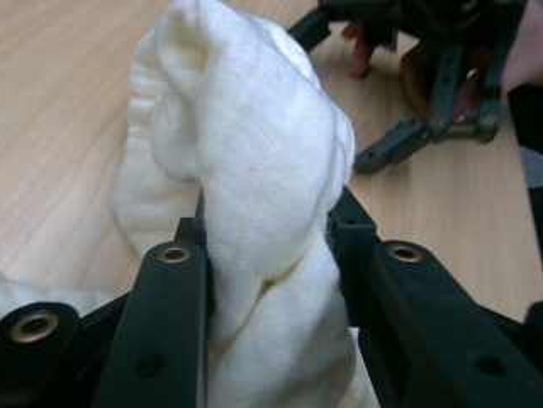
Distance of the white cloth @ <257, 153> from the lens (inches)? About 3 in from the camera.
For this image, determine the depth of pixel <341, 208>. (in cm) 9 cm, roughly.
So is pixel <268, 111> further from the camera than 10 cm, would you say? nope
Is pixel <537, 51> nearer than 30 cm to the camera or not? yep
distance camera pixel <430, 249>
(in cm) It's about 21 cm away.
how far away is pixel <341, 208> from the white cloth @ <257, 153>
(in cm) About 3 cm.
